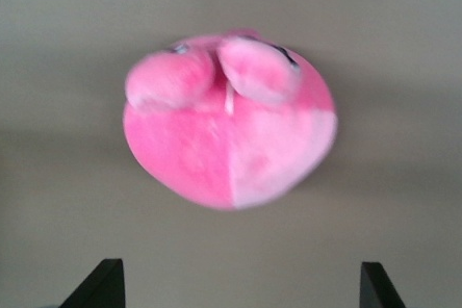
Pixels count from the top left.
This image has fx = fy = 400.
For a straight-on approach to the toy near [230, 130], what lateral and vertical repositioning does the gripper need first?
Shift it 1.9 cm to the left and 4.0 cm up.
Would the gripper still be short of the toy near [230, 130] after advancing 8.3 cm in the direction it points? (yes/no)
Yes.
